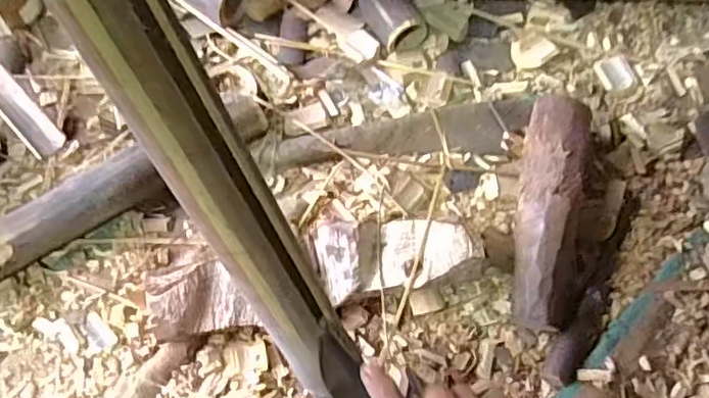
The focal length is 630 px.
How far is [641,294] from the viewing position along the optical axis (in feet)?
2.170

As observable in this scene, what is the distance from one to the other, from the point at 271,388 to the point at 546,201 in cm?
33.1

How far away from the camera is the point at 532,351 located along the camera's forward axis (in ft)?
2.088

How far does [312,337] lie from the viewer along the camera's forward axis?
0.466 m

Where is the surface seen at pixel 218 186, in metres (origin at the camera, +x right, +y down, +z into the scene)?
(-0.084, -0.008, 0.388)

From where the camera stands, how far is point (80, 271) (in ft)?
2.127

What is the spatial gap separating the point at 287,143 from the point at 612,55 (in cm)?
42.3

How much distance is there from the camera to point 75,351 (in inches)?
24.46

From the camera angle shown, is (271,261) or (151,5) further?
(271,261)

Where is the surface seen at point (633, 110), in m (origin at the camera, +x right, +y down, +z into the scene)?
(0.336, -0.106, 0.756)

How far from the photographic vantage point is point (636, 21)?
0.809 m

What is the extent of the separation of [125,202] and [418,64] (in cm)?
37.1

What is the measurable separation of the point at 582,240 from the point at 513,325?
0.378ft

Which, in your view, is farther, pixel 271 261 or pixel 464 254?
pixel 464 254

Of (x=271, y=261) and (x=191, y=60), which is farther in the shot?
(x=271, y=261)

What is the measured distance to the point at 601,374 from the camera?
24.11 inches

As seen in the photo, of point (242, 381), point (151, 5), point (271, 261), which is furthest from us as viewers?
point (242, 381)

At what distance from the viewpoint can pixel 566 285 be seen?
62.4 cm

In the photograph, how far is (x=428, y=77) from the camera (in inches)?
29.58

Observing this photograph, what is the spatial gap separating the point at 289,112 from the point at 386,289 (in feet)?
0.798

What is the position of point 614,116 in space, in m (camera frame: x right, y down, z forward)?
(0.315, -0.100, 0.762)

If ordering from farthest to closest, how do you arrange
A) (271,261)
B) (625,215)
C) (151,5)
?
(625,215) → (271,261) → (151,5)

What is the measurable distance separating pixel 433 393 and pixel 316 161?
13.04 inches
